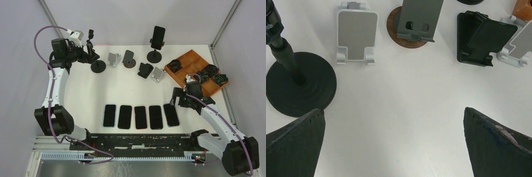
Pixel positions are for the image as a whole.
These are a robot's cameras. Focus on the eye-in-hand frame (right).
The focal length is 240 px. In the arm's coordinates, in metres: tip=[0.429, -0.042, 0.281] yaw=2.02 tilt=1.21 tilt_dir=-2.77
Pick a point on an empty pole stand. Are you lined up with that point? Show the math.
Empty pole stand: at (300, 84)
Where the gripper would land if lowered straight down: (363, 143)
Error right in the picture ≈ -0.104 m
Error up in the picture ≈ 0.089 m
Picture right, in the arm's axes = (cos(yaw), sin(yaw)) = (cos(2.02), sin(2.02)) = (-0.434, 0.901)
Picture up, in the arm's axes = (-sin(yaw), cos(yaw)) = (-0.901, -0.434)
Move = error right · picture right + error up · picture up = -0.104 · (-0.434, 0.901) + 0.089 · (-0.901, -0.434) = (-0.035, -0.132) m
Target = tip + move = (0.429, -0.042) + (-0.035, -0.132) = (0.394, -0.174) m
Length of the move = √((-0.035)² + (-0.132)²) = 0.137 m
Lined up (within 0.02 m)? 0.137 ≥ 0.02, so no
